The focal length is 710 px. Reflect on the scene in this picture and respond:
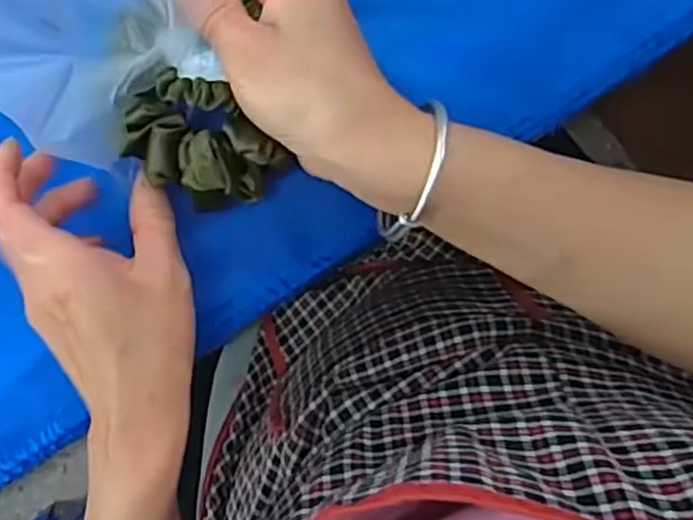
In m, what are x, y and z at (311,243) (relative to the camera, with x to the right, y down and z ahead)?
(-0.020, -0.009, 0.360)

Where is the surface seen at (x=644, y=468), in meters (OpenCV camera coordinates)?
(0.102, 0.073, 0.290)

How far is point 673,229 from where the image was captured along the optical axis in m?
0.310

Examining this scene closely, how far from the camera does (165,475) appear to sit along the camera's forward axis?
305 millimetres

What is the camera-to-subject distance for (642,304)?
1.061ft

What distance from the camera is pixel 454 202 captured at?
292 mm

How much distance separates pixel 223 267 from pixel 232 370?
17.0 cm

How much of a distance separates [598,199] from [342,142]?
0.103m

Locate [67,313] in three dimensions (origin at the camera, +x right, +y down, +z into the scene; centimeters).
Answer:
(-11.7, 2.2, 28.3)

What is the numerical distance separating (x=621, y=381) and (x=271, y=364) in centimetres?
23.0

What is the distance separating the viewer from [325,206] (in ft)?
1.171

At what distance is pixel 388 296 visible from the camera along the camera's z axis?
1.536 feet

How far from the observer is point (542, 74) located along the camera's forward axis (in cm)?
35.7

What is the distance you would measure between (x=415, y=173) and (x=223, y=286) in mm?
136

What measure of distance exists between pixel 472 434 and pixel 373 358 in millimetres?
103

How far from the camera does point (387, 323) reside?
1.444ft

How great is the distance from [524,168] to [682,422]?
0.124 metres

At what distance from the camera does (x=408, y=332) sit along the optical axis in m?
0.419
